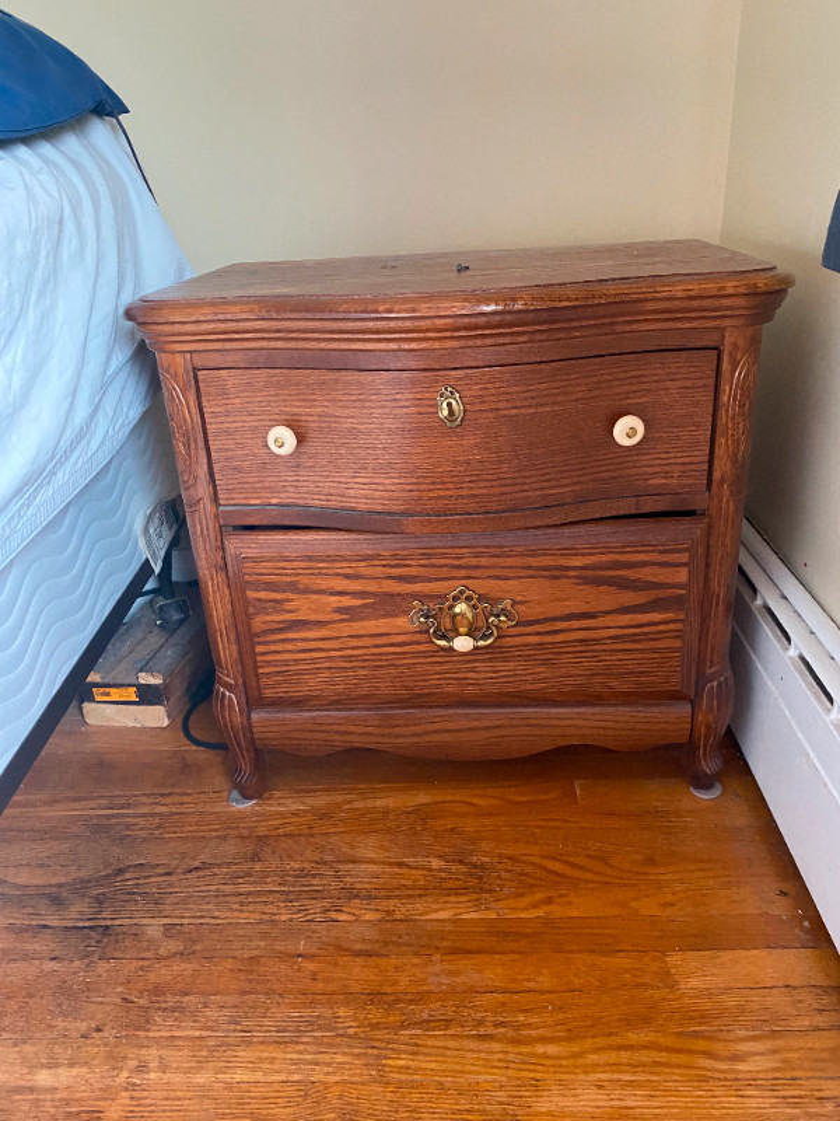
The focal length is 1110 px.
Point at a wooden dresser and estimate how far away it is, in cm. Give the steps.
Position in the image: (469, 493)
Endpoints: (189, 510), (744, 482)
Span in pixels = √((744 - 189)² + (510 - 482)²) = 556 px
Physical span ≈ 55.0 cm
Depth = focal length · physical span / span in pixels = 1110 · 55.0 / 556 = 109.8 cm
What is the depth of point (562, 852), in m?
1.173
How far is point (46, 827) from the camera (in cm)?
124.6
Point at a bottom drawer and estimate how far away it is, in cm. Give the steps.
Position in the image: (469, 618)
Endpoints: (238, 622), (696, 610)
Span in pixels = √((696 - 238)² + (622 - 610)²) = 458 px
Physical span ≈ 47.3 cm
Depth = focal length · physical span / span in pixels = 1110 · 47.3 / 458 = 114.6 cm
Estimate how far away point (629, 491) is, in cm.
109.2
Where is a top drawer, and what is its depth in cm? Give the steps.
Position in the image: (472, 456)
Endpoints: (212, 443), (707, 426)
Span in pixels = √((707 - 212)² + (443 - 426)²) = 495 px
Physical span ≈ 47.6 cm
Depth = focal length · physical span / span in pixels = 1110 · 47.6 / 495 = 106.7 cm
